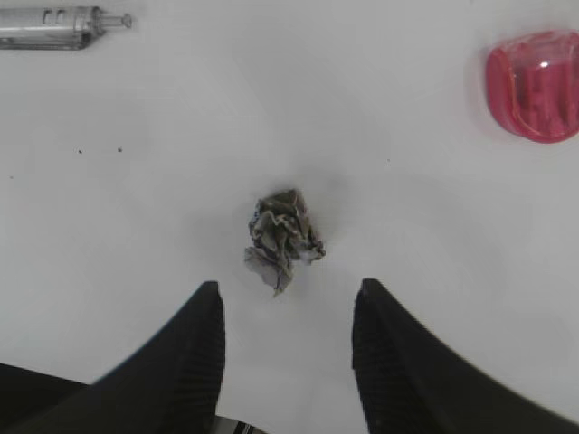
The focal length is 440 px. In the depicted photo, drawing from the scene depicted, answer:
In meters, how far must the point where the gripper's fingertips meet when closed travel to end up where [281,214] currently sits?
0.061

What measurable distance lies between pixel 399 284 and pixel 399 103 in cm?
8.2

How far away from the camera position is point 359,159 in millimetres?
190

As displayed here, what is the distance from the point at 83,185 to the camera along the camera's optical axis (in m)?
0.197

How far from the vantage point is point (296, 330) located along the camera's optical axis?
0.701 feet

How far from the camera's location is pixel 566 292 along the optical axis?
204 mm

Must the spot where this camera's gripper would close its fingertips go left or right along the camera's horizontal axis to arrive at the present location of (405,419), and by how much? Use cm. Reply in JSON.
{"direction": "right", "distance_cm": 2.1}

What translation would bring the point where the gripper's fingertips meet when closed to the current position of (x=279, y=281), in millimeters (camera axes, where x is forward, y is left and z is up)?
(52, 4, -6)

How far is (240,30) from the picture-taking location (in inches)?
7.00

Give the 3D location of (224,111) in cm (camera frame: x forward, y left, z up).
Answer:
(18.6, 2.8, 3.7)

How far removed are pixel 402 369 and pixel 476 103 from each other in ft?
0.450

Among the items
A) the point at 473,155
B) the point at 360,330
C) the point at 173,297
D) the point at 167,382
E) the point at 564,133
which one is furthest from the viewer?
the point at 173,297

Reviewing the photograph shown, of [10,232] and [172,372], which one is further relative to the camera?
[10,232]

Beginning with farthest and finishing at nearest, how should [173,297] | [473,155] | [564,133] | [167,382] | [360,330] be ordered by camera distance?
[173,297] > [473,155] > [564,133] > [360,330] > [167,382]

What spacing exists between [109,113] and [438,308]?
0.170 meters

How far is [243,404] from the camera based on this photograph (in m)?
0.226

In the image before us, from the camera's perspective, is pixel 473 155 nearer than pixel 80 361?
Yes

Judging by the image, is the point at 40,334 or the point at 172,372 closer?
the point at 172,372

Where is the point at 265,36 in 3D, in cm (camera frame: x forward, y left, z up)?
(17.8, 1.0, 6.5)

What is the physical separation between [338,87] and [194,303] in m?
0.115

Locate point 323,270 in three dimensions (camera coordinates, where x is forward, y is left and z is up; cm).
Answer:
(20.5, -1.5, -3.3)

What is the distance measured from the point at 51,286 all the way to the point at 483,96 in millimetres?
210

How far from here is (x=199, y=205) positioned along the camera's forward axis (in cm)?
19.8

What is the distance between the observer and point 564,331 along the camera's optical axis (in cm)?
21.0

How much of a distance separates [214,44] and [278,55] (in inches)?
1.02

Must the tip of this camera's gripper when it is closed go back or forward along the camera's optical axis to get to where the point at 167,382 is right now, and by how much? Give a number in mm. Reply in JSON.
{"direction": "back", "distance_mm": 49}

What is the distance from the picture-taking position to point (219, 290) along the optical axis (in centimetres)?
20.7
